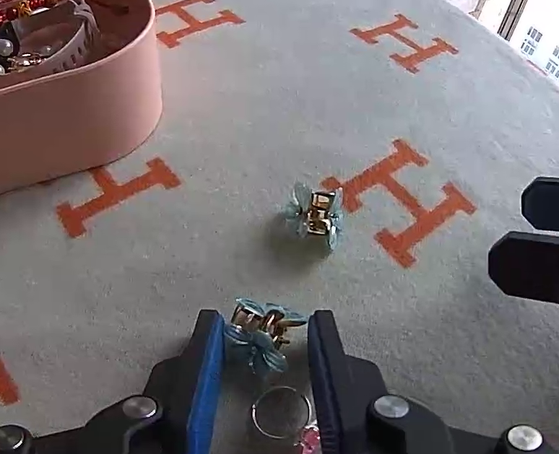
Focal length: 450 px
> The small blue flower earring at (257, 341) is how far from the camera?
~0.122 meters
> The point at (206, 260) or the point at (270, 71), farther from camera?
The point at (270, 71)
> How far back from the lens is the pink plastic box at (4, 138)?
~0.128 meters
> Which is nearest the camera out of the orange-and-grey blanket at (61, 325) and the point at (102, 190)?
The orange-and-grey blanket at (61, 325)
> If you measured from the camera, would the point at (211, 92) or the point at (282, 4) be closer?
The point at (211, 92)
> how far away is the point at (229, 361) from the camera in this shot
~0.126 meters
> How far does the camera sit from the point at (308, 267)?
~0.146 meters
